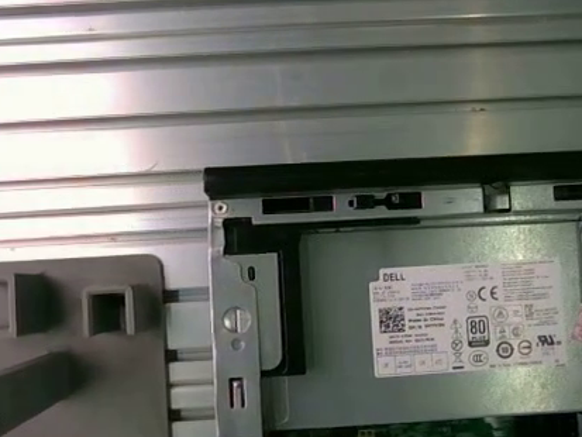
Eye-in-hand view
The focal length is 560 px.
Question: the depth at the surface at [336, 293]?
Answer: 9 inches

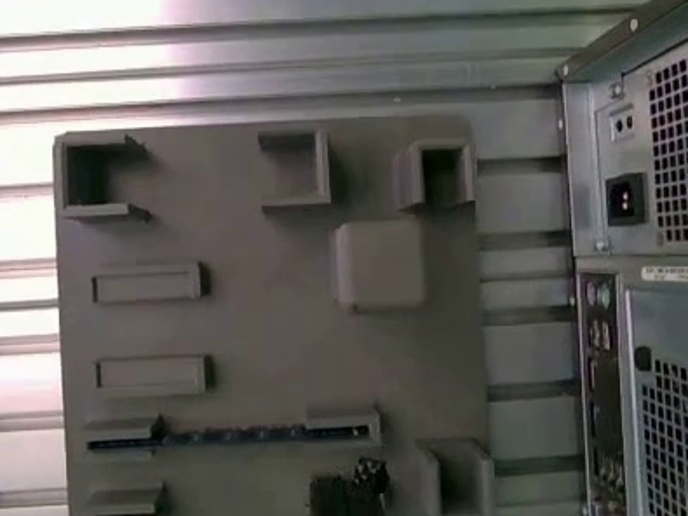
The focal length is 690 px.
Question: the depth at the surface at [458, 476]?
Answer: 14 inches

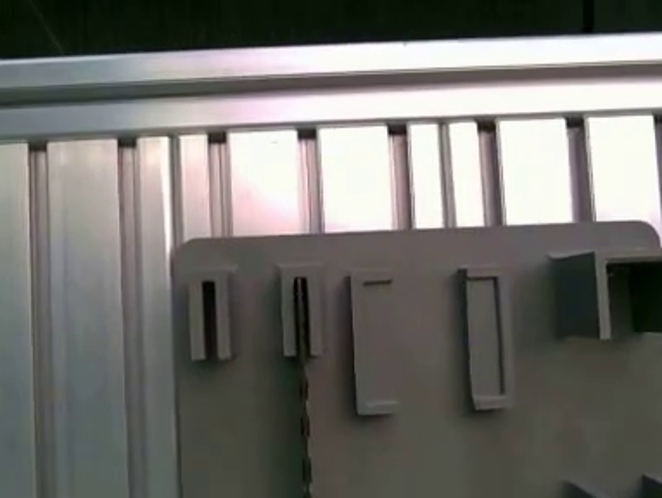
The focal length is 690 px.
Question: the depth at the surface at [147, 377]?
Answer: 11 inches

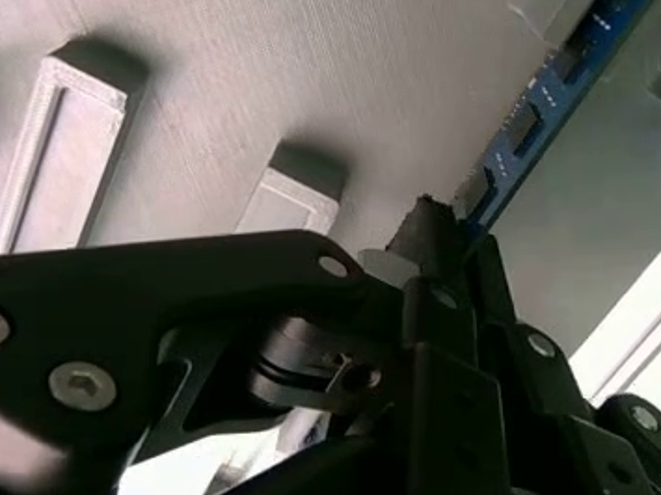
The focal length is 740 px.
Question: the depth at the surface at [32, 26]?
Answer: 6 inches

